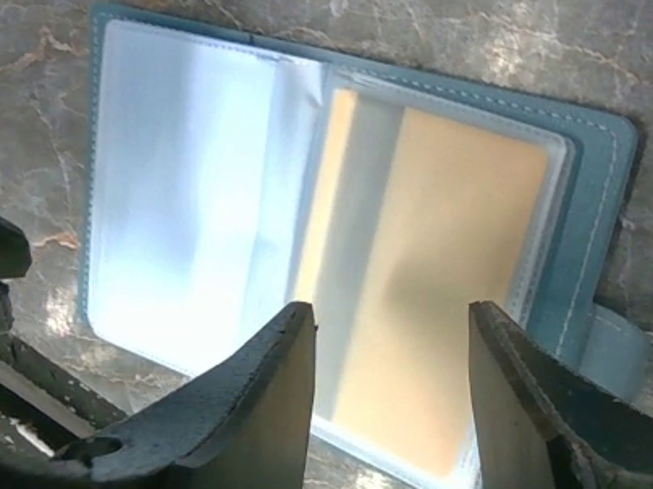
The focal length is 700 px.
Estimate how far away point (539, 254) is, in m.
0.161
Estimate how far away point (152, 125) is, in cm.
19.4
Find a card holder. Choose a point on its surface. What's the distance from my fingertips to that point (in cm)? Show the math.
Where the fingertips would meet: pixel (391, 317), depth ≈ 14.9 cm
Card holder: pixel (383, 192), depth ≈ 17.4 cm
Ahead = object depth - fingertip depth = 17.4 - 14.9 = 2.5 cm
Right of the fingertips ≈ -0.2 cm
Down from the fingertips ≈ -2.8 cm
Distance = sqrt(ahead^2 + right^2 + down^2) = sqrt(2.5^2 + (-0.2)^2 + (-2.8)^2) = 3.8 cm
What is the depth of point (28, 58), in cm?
22.8
